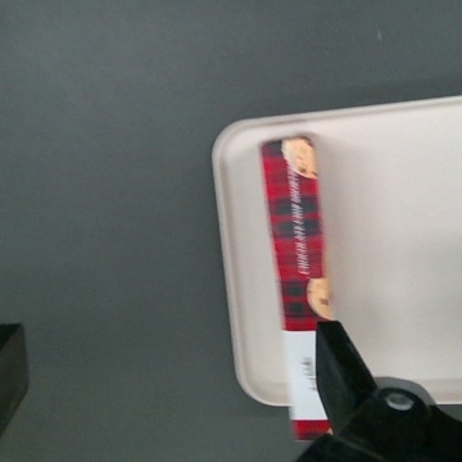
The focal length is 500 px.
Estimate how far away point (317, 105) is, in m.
0.42
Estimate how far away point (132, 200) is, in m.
0.46
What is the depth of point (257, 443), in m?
0.46
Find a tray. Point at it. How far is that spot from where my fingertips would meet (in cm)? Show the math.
Where the fingertips would meet: pixel (166, 324), depth ≈ 16.3 cm
Tray: pixel (457, 235), depth ≈ 41.0 cm
Forward = object depth - fingertip depth = 41.0 - 16.3 = 24.7 cm
Right of the fingertips ≈ 22.2 cm
Down from the fingertips ≈ 0.6 cm
Straight-line distance = √(forward² + right² + down²) = √(24.7² + 22.2² + 0.6²) = 33.2 cm
